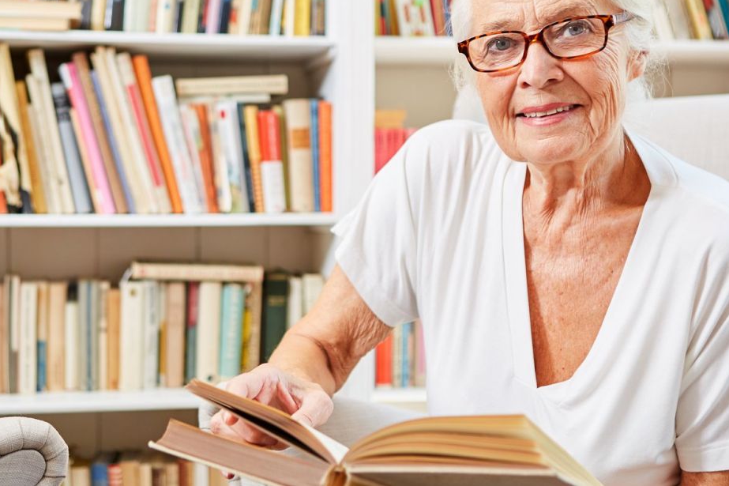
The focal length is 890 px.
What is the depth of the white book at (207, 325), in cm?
189.3
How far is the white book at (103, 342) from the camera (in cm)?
187.1
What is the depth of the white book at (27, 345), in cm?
183.1
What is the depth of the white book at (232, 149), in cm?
186.7
